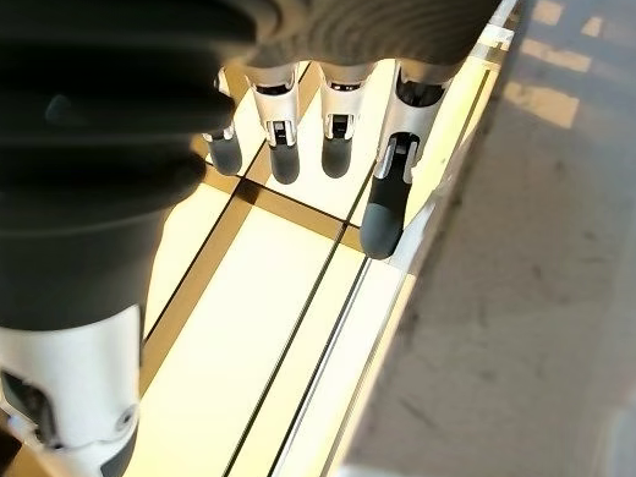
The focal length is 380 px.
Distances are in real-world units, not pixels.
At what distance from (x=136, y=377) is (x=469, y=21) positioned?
0.087 m

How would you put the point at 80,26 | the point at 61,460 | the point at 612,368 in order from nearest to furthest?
the point at 80,26
the point at 61,460
the point at 612,368

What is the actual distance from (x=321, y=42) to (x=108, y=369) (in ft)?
0.226

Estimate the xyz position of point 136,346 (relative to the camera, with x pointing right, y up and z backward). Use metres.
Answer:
(-0.032, -0.019, -0.064)

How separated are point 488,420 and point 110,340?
78mm

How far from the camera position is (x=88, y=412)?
0.200ft

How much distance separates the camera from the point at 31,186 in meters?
0.042

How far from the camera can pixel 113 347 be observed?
0.191 ft

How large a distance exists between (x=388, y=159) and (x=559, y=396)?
7.5 cm

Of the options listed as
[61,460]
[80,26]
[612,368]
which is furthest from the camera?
[612,368]

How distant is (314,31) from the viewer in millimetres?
72

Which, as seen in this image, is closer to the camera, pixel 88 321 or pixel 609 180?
pixel 88 321

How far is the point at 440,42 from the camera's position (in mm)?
78

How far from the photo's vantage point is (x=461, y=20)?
73 mm

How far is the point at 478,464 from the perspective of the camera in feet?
0.264

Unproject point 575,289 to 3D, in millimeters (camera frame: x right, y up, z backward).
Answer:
(60, -12, -95)

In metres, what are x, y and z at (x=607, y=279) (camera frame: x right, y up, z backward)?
(0.067, -0.010, -0.095)

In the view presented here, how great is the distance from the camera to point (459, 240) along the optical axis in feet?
0.342

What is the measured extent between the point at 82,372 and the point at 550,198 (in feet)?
0.370

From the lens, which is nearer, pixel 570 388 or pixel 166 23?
pixel 166 23

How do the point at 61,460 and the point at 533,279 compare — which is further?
the point at 533,279

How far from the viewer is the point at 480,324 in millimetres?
94

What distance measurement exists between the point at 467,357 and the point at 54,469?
0.289 feet
